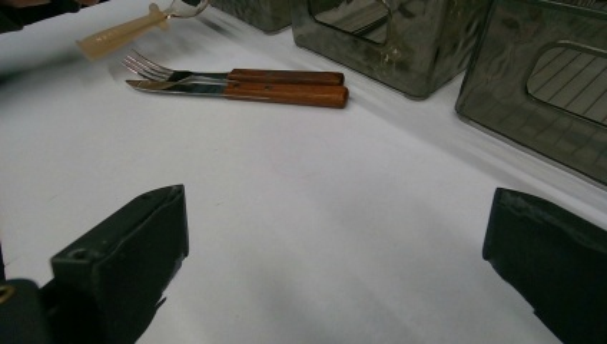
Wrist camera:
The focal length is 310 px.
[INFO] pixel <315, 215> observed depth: 168 millimeters.
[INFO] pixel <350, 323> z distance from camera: 130 millimeters.
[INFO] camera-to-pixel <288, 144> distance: 209 millimeters.
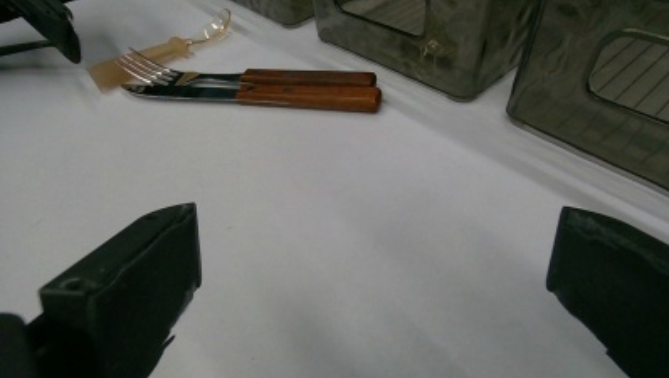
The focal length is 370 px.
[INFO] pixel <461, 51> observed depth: 206 millimeters.
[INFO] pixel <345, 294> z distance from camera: 150 millimeters.
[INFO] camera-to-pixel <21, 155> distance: 246 millimeters.
